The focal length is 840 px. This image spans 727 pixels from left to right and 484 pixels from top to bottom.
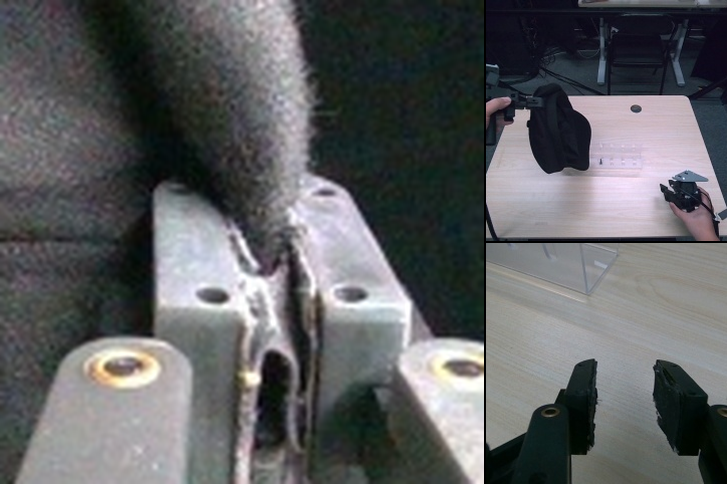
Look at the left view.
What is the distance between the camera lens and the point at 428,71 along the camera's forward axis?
130.0cm

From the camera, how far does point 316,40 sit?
1364mm

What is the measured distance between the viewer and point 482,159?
1291 millimetres

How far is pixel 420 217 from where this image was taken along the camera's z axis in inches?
53.03

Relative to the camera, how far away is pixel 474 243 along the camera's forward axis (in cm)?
131.8

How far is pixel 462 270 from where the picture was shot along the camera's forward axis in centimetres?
133.4
